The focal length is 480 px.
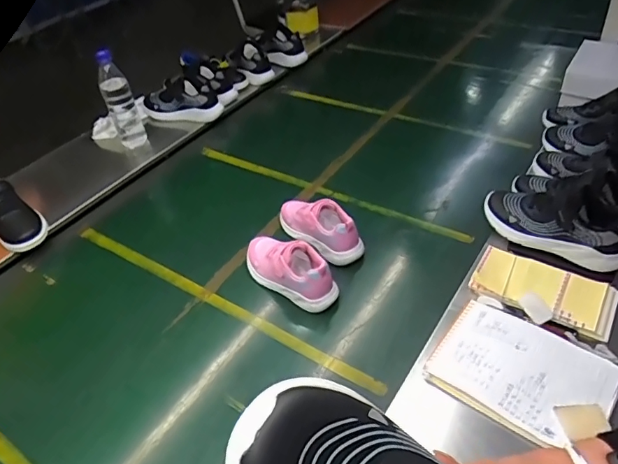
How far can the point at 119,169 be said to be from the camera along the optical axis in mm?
1208

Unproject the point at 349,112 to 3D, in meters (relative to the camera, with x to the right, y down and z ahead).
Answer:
(0.108, -0.315, 1.252)

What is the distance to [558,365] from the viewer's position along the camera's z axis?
2.039 feet

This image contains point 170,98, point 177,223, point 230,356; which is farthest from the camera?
point 170,98

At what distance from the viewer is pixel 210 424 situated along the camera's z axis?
0.652 meters

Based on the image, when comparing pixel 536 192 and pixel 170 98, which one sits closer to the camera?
pixel 536 192

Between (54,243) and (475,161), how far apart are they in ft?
2.947

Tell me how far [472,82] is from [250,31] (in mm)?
1192

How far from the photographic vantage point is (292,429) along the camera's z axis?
227 millimetres

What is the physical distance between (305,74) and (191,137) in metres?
0.471

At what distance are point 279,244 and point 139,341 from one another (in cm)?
43.0

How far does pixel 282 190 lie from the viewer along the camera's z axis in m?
1.039

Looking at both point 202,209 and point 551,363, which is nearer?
point 551,363

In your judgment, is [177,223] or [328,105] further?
[328,105]

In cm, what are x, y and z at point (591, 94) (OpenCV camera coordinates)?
(59.2, -28.8, 99.7)

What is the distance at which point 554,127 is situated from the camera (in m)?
0.984

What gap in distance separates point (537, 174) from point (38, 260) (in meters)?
0.992

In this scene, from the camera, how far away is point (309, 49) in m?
1.582

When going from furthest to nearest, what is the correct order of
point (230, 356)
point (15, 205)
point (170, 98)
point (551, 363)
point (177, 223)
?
point (170, 98) > point (177, 223) > point (15, 205) > point (230, 356) > point (551, 363)

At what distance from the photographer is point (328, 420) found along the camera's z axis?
0.782 ft

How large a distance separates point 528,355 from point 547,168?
0.415 metres

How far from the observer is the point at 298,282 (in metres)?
0.762

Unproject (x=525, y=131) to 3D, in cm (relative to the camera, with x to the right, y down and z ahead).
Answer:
(57.5, -26.7, 126.6)
